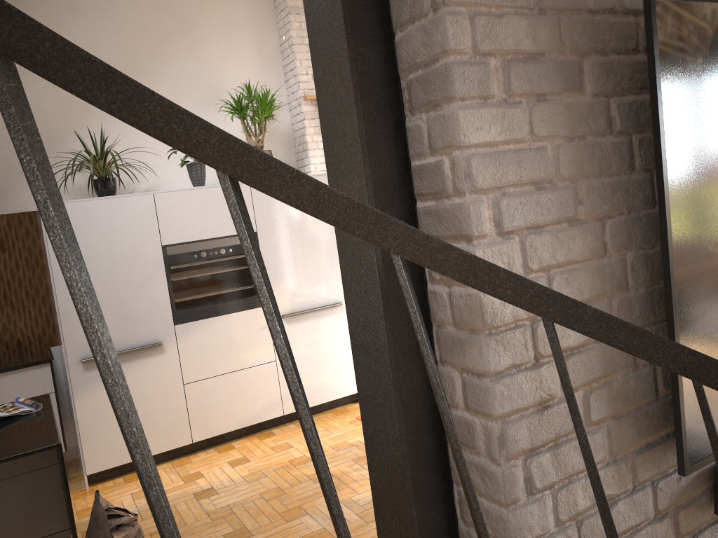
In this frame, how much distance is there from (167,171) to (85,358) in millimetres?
1778

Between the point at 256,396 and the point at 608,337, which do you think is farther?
the point at 256,396

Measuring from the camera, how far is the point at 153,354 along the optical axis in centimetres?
453

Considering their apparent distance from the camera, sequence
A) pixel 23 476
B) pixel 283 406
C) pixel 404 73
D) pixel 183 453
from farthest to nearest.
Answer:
1. pixel 283 406
2. pixel 183 453
3. pixel 23 476
4. pixel 404 73

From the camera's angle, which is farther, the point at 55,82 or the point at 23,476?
the point at 23,476

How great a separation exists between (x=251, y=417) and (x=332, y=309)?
1.08 meters

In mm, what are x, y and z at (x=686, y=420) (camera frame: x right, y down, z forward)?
(575, 313, 1093)

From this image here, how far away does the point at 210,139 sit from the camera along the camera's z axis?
69 cm

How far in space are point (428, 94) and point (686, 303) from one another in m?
0.58

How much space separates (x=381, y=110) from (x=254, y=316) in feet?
13.2

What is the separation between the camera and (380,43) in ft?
3.49

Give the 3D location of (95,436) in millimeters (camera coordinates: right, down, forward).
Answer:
(-1836, 1350, 4332)

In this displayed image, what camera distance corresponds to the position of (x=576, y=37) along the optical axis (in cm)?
107

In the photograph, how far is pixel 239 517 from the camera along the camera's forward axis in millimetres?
3610

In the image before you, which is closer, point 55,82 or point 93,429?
point 55,82

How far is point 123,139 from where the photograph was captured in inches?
204

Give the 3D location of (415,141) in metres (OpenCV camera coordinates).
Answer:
(0.09, -0.17, 1.04)

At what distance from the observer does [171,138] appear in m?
0.67

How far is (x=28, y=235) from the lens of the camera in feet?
15.9

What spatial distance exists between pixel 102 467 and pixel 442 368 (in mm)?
4039

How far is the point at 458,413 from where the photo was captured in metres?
1.05

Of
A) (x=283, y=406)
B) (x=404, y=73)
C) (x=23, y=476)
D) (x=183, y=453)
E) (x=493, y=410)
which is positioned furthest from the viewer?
(x=283, y=406)

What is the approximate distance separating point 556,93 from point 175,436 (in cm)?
428
